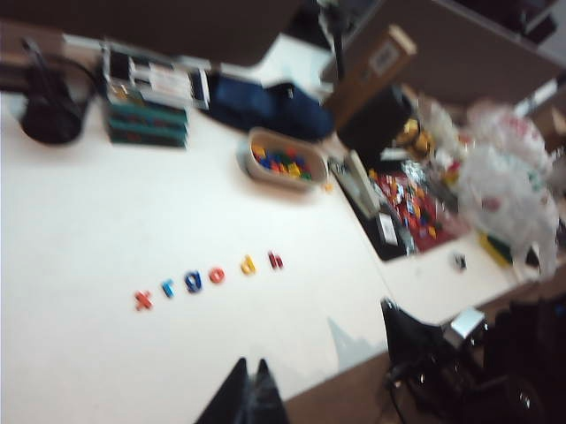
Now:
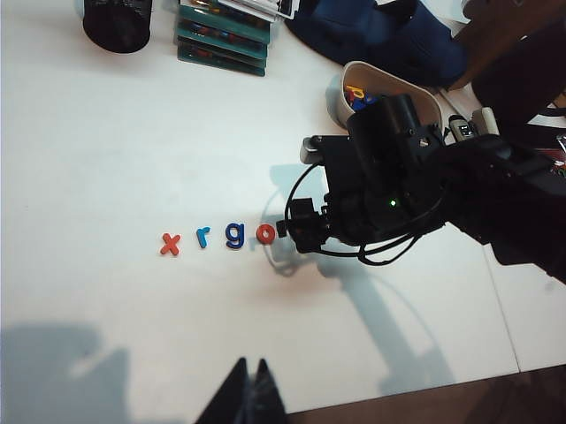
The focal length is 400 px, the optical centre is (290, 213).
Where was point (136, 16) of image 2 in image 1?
[75, 115]
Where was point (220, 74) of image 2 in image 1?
[150, 152]
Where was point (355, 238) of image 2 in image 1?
moved
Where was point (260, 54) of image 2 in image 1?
[180, 132]
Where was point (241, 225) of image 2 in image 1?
[197, 273]
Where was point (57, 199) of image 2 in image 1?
[40, 280]
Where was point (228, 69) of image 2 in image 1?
[155, 147]
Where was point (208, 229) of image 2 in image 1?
[170, 281]
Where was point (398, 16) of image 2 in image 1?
[279, 93]
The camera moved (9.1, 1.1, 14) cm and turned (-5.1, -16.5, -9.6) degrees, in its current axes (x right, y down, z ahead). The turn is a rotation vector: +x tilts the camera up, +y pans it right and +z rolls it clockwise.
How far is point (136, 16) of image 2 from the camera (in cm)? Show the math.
In image 1: (75, 115)
Lens distortion: small
Without the rotation = (75, 115) rotated by (5.1, 16.5, 9.6) degrees = (223, 65)
Shift in x = 223 - 136 = 87 px
Pixels from centre = 223 - 290 = -67 px
Depth = (focal length × move right - pixels from centre × move ahead) / shift = (400 × 9.1 - (-67) × 14) / 87 = (3640 - (-938)) / 87 = 4578 / 87 = 52.6 cm
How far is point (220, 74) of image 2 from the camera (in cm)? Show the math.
In image 1: (150, 152)
Lens distortion: small
Without the rotation = (150, 152) rotated by (5.1, 16.5, 9.6) degrees = (283, 107)
Shift in x = 283 - 220 = 63 px
Pixels from centre = 283 - 290 = -7 px
Depth = (focal length × move right - pixels from centre × move ahead) / shift = (400 × 9.1 - (-7) × 14) / 63 = (3640 - (-98)) / 63 = 3738 / 63 = 59.3 cm
